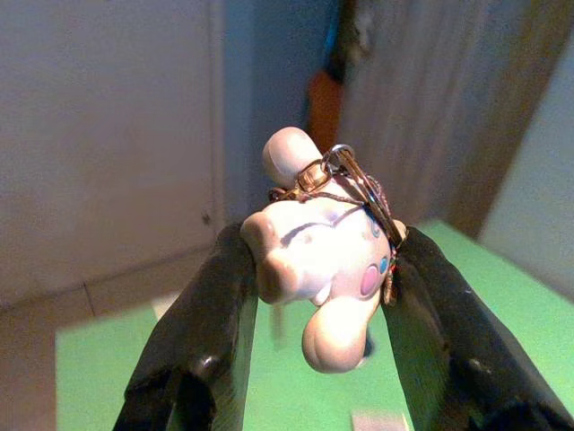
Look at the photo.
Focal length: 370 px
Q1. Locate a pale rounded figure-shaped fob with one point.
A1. (317, 261)

